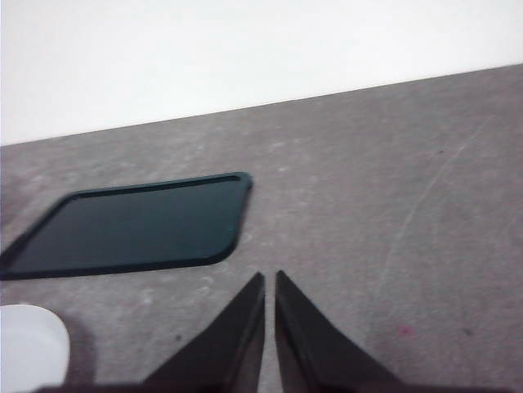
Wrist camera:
[INFO] jaw tip to the black tray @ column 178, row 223 distance: 29.0 cm.
[INFO] the white plate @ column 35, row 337 height off gripper centerline, wrist view: 13.7 cm down.
[INFO] the white plate forward distance from tips along the gripper's pointing direction: 12.6 cm.
[INFO] L/R of the white plate w.r.t. gripper: Left.
